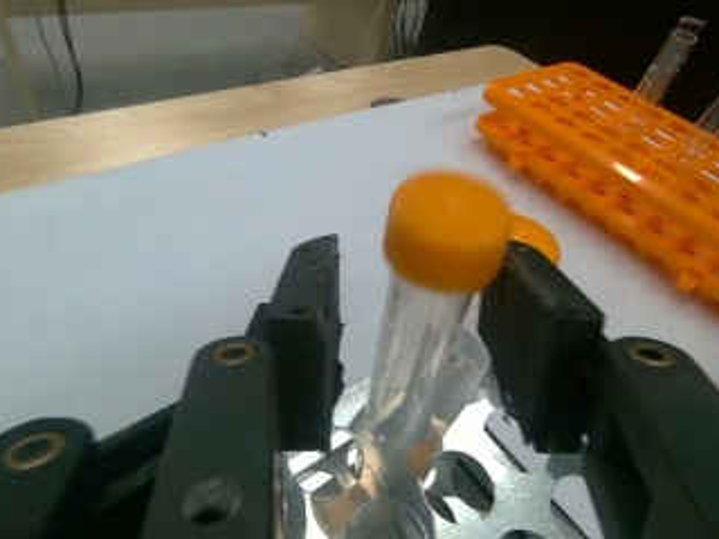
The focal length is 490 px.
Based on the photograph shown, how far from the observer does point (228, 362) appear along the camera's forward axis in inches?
2.82

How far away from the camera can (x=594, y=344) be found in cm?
7.7

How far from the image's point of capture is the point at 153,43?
1853 millimetres

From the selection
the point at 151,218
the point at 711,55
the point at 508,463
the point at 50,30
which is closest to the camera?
the point at 508,463

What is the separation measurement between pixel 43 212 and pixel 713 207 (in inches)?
15.09

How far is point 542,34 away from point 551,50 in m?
0.047

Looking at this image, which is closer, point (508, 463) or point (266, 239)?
point (508, 463)

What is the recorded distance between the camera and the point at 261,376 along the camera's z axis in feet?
0.223

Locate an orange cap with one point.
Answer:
[448, 230]

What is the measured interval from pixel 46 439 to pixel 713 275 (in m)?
0.338

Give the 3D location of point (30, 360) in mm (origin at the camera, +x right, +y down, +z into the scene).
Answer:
(-138, 38, 204)

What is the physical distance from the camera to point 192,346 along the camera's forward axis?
0.221 metres

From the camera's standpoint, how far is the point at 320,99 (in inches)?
17.33

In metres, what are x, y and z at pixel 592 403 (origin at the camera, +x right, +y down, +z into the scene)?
(0.037, 0.021, 0.077)

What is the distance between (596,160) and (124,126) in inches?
13.18

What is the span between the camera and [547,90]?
0.369m

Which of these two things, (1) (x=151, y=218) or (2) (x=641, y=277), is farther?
(2) (x=641, y=277)

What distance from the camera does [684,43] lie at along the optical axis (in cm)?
29.0
